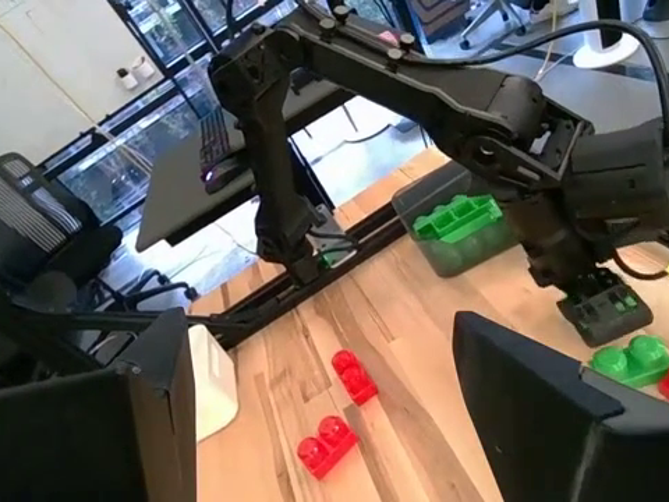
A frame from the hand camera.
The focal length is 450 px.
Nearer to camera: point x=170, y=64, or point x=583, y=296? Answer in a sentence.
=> Point x=583, y=296 sits closer.
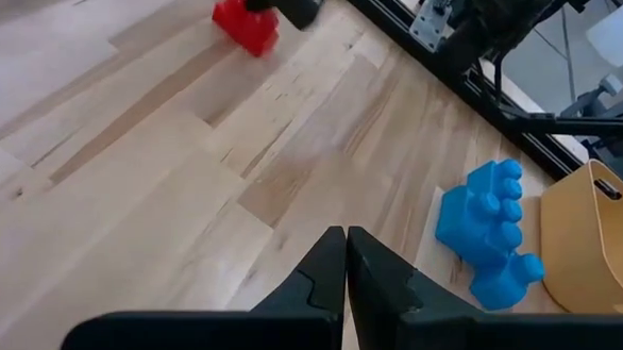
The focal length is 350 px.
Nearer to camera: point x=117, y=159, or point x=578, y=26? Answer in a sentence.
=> Point x=117, y=159 sits closer.
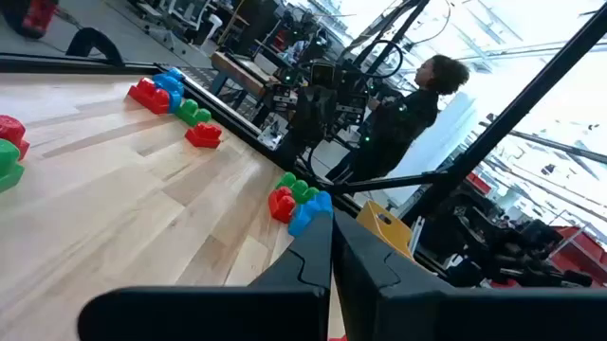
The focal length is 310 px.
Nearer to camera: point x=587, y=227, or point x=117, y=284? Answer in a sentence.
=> Point x=117, y=284 sits closer.
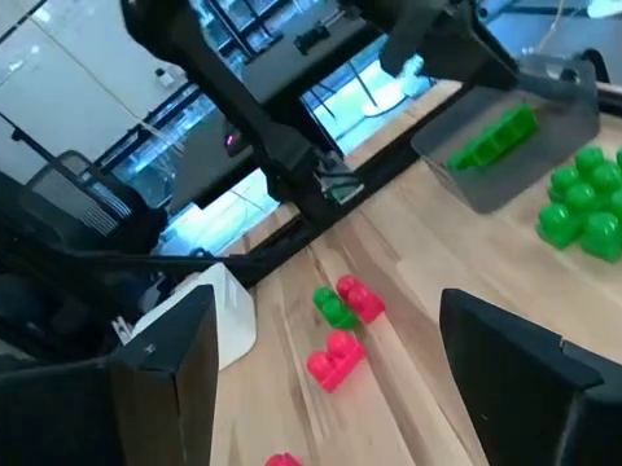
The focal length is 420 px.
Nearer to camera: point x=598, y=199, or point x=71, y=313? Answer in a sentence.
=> Point x=598, y=199 sits closer.
